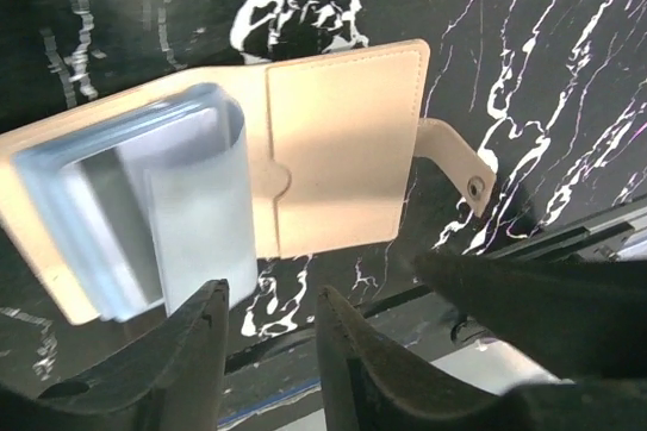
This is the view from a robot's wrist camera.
What about the pale blue card near [192, 208], within 8 cm of the jaw tips? True or false?
true
